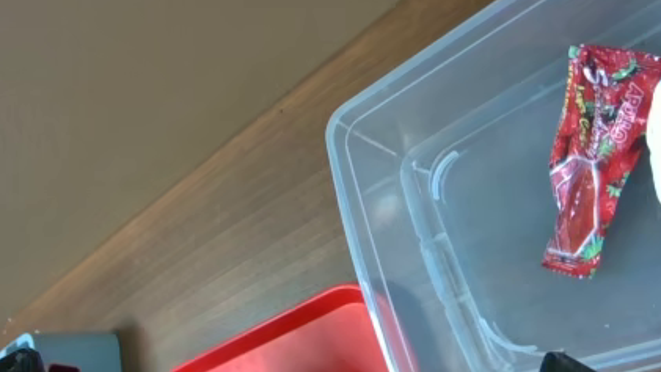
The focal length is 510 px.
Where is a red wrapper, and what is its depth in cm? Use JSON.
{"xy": [614, 74], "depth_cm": 29.5}
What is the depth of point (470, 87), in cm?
33.4
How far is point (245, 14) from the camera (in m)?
0.42
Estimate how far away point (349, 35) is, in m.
0.47
